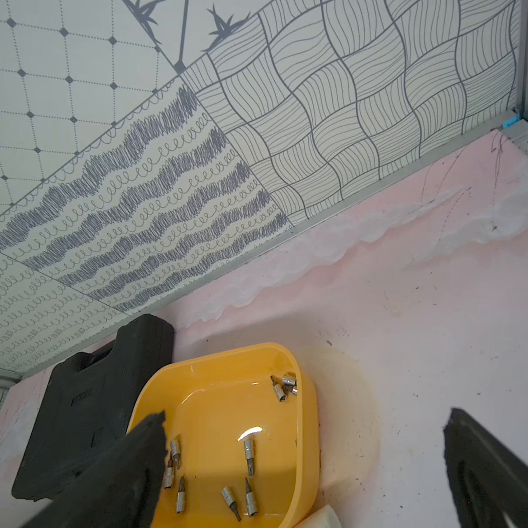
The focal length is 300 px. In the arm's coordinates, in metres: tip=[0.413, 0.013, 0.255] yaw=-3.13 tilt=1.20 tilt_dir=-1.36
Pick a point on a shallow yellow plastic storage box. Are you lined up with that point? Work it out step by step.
Shallow yellow plastic storage box: pixel (213, 393)
Spot straight below the gripper: (427, 486)
Error right in the picture ≈ -0.256 m
Error up in the picture ≈ 0.104 m
Picture right, in the arm's axes = (cos(yaw), sin(yaw)) = (cos(-3.13), sin(-3.13)) = (-1.000, -0.012)
Picture up, in the arm's axes = (-sin(yaw), cos(yaw)) = (0.012, -1.000)
Move = error right × picture right + error up × picture up = -0.256 × (-1.000, -0.012) + 0.104 × (0.012, -1.000) = (0.257, -0.101) m
Target = tip + move = (0.413, 0.013) + (0.257, -0.101) = (0.670, -0.088) m
Distance to move = √(0.257² + (-0.101)²) = 0.276 m
Lined up (within 0.02 m)? 0.276 ≥ 0.02, so no
